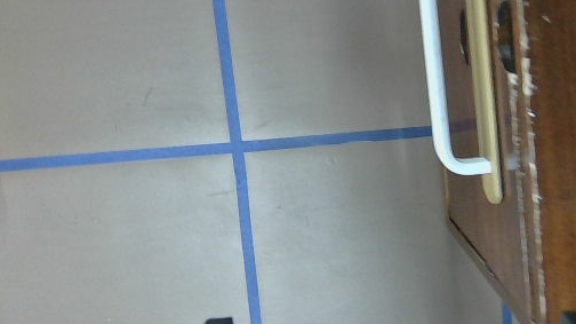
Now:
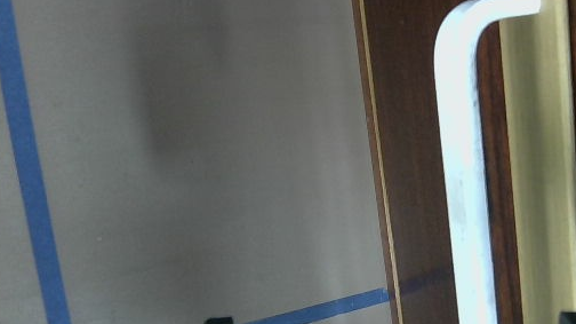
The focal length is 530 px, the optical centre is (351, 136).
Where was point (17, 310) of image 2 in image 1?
[211, 101]
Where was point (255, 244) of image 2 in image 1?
[346, 81]
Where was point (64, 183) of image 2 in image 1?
[238, 30]
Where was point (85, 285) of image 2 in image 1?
[246, 92]
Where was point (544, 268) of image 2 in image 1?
[475, 45]
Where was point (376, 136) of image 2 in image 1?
hidden
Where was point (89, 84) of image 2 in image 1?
out of view
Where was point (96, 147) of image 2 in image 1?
[256, 9]
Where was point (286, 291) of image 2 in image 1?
[365, 115]
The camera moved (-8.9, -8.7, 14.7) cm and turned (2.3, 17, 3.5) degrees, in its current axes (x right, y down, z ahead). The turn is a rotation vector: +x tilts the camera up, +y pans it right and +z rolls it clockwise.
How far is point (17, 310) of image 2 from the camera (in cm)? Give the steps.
Match in image 1: (211, 101)
Lens distortion: small
Corrected for the turn = (211, 101) rotated by (-2.3, -17, -3.5) degrees = (21, 134)
Shift in y = 134 − 310 = -176 px
Pixels from centre = 134 − 136 = -2 px
Depth = (focal length × move down − pixels from centre × move ahead) / shift = (530 × (-8.7) − (-2) × 14.7) / (-176) = (-4611 − (-29.4)) / (-176) = -4581.6 / (-176) = 26.0 cm
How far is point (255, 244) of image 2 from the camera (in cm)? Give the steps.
Match in image 1: (346, 81)
Lens distortion: small
Corrected for the turn = (346, 81) rotated by (-2.3, -17, -3.5) degrees = (181, 106)
Shift in y = 106 − 244 = -138 px
Pixels from centre = 106 − 136 = -30 px
Depth = (focal length × move down − pixels from centre × move ahead) / shift = (530 × (-8.7) − (-30) × 14.7) / (-138) = (-4611 − (-441)) / (-138) = -4170 / (-138) = 30.2 cm
